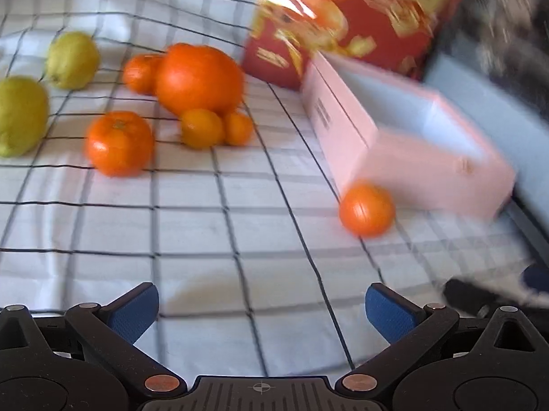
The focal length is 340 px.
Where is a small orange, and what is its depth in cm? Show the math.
Position in the image: (367, 211)
Opposite edges: (355, 235), (377, 186)
Span in the image = √((377 − 355)² + (235 − 186)²) = 54 px
Real span ≈ 3.7 cm
Depth = focal length × real span ÷ span in the image = 340 × 3.7 ÷ 54 = 23.3 cm
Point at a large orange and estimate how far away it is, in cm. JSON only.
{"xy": [196, 76], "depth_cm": 25.1}
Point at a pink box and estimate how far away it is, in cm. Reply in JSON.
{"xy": [385, 130], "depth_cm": 22.7}
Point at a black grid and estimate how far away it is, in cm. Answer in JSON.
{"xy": [138, 15], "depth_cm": 33.9}
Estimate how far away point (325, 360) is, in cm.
15.8
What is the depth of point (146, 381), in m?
0.060
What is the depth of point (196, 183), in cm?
23.6
